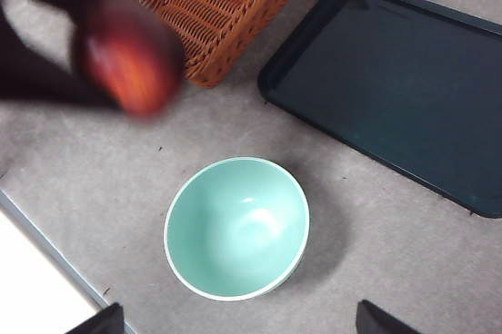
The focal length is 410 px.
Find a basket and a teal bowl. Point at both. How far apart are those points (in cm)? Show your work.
Basket: at (225, 29), depth ~ 38.6 cm
Teal bowl: at (237, 222), depth ~ 38.3 cm
Difference across the image ~ 18.2 cm
Depth difference = 38.6 - 38.3 = 0.3 cm
Straight-line distance = sqrt(difference across the image**2 + depth difference**2) = sqrt(18.2**2 + 0.3**2) = 18.2 cm
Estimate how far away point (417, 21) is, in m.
0.396
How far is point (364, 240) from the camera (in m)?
0.343
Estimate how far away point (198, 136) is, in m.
0.432
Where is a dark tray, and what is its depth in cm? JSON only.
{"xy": [413, 82], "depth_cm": 37.5}
